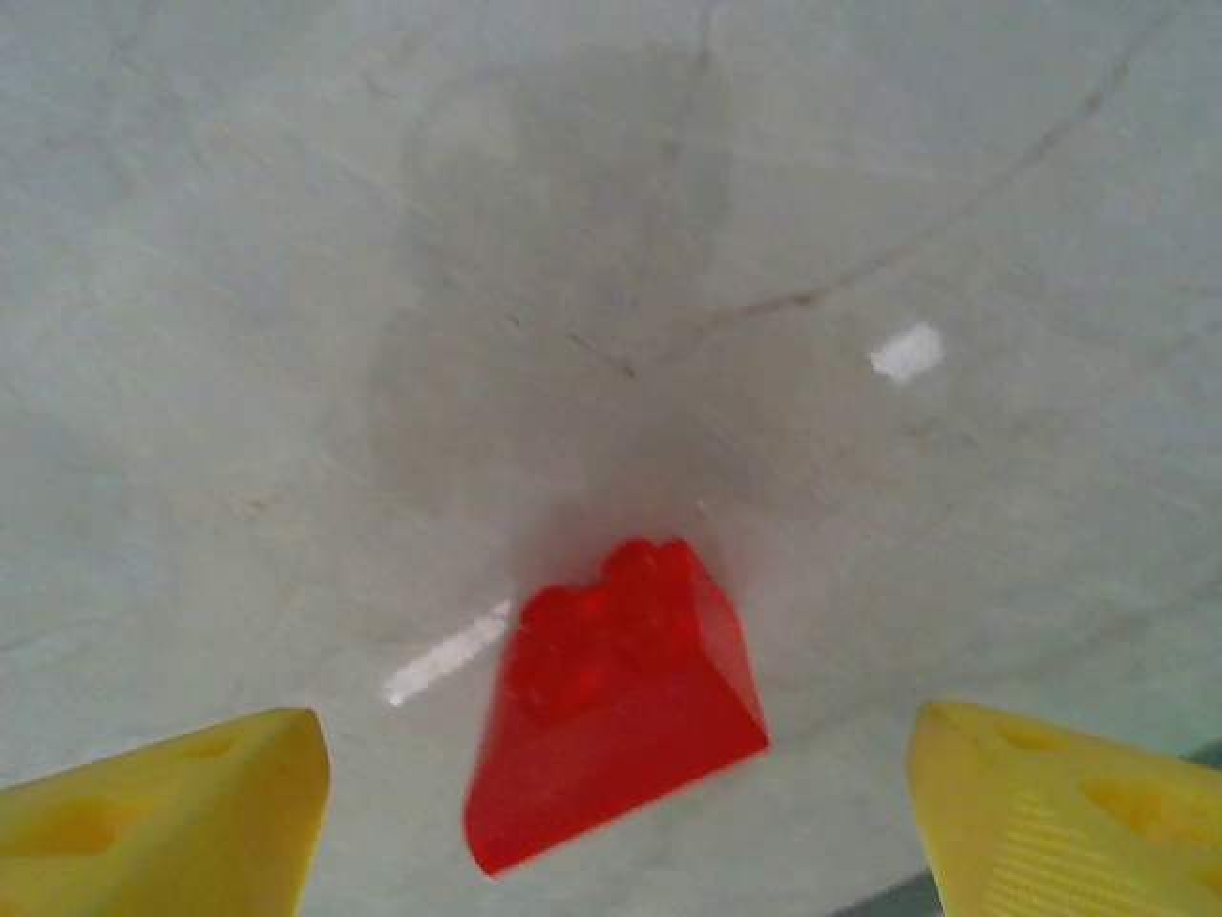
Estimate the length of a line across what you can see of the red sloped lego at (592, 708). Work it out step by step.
Actual span: about 3.5 cm
Edge pixels: (539, 593), (637, 807)
Apparent span = sqrt((637 - 539)^2 + (807 - 593)^2) = 235 px
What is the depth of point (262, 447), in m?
0.12
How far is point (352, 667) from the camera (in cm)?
13.4
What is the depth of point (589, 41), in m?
0.10
